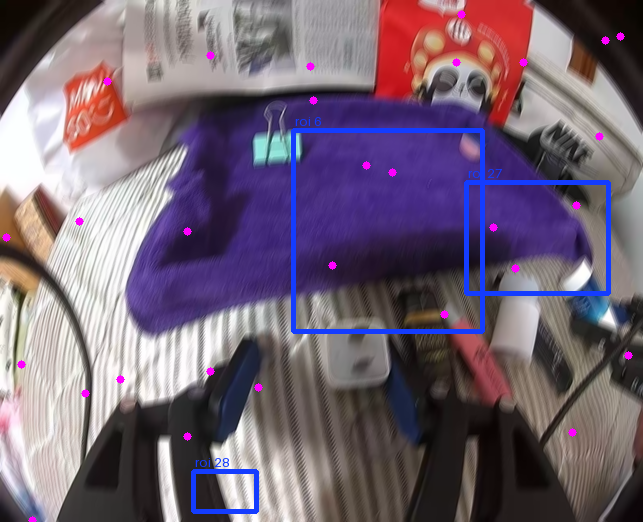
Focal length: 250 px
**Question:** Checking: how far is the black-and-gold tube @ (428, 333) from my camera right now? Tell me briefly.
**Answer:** 11.5 centimeters from the camera.

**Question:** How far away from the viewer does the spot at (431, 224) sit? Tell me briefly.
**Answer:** Approximately 15.9 centimeters.

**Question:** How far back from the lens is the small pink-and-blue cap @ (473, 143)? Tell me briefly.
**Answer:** Roughly 19.8 centimeters.

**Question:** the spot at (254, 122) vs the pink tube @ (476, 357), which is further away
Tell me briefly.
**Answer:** Looks like the spot at (254, 122).

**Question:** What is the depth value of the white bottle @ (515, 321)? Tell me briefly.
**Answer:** 9.9 centimeters or so.

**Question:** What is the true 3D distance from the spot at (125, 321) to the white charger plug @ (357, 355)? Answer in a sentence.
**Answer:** My estimate is 15.0 centimeters.

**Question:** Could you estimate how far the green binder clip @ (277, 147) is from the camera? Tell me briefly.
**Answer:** Somewhere near 18.9 centimeters.

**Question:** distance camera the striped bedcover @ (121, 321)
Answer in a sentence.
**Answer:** I'd say 12.9 centimeters.

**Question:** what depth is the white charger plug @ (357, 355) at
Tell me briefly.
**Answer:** Close to 9.4 centimeters.

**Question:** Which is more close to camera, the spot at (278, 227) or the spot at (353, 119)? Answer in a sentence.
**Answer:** The nearer one is the spot at (278, 227).

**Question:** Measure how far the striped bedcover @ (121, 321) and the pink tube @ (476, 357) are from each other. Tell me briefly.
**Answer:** Close to 22.1 centimeters.

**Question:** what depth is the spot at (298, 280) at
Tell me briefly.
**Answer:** Roughly 11.4 centimeters.

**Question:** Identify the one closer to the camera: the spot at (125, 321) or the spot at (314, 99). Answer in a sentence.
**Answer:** That's the spot at (125, 321).

